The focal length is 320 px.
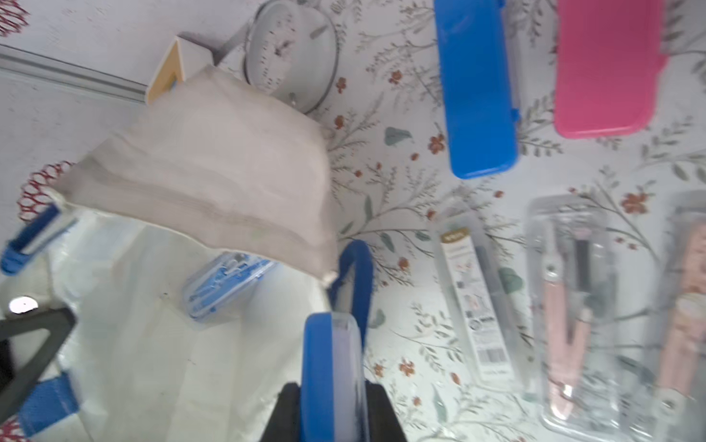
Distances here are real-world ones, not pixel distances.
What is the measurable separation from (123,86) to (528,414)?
852 mm

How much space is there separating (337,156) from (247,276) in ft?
0.592

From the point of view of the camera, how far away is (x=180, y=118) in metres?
0.226

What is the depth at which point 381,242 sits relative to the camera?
34.1cm

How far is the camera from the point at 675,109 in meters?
0.206

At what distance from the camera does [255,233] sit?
194 millimetres

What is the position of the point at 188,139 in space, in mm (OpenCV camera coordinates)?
(-116, -54, 219)

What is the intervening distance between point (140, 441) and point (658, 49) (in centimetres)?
46.9

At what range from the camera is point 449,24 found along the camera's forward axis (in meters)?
0.283

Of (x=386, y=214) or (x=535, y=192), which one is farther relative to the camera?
(x=386, y=214)

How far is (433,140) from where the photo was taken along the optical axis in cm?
30.5

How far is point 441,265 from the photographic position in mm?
299

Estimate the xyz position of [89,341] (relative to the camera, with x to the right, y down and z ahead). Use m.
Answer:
(-0.207, 0.088, 0.239)

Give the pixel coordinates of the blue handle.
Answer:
(367, 278)

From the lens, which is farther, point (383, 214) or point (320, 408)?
point (383, 214)

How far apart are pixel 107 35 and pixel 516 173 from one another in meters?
0.667

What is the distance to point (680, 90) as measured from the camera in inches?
8.06

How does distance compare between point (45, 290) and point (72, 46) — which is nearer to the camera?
point (45, 290)
